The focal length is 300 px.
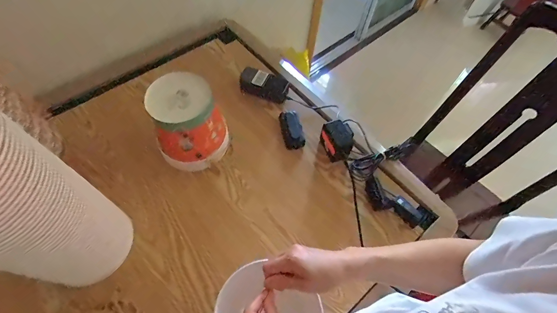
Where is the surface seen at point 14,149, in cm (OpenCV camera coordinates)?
(-34.1, -0.9, 38.3)

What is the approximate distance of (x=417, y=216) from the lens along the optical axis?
0.67 metres

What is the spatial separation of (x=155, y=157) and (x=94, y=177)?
0.14 m

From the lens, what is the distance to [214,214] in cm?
65.8

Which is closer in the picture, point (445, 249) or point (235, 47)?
point (445, 249)

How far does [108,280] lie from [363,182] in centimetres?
57.7

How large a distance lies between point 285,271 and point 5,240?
37.9 centimetres

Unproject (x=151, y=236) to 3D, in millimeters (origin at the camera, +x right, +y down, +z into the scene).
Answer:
(-270, 172, 633)

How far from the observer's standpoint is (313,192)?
700 millimetres

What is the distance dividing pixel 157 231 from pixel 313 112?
48.2cm

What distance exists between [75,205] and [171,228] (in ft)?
0.63

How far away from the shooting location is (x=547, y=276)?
251mm

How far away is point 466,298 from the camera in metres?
0.30

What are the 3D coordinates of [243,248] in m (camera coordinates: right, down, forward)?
(-0.073, 0.196, 0.628)

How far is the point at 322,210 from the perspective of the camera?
675 mm

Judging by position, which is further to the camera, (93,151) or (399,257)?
(93,151)

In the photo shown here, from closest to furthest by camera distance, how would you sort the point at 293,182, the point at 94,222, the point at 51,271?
1. the point at 51,271
2. the point at 94,222
3. the point at 293,182

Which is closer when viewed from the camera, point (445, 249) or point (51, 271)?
point (445, 249)

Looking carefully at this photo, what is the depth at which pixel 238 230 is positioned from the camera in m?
0.65

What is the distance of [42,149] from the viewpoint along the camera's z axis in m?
0.42

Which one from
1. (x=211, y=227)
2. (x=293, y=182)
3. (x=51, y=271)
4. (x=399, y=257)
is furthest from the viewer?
(x=293, y=182)

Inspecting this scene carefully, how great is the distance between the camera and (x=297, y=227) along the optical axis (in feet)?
2.15

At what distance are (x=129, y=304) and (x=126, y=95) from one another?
520mm
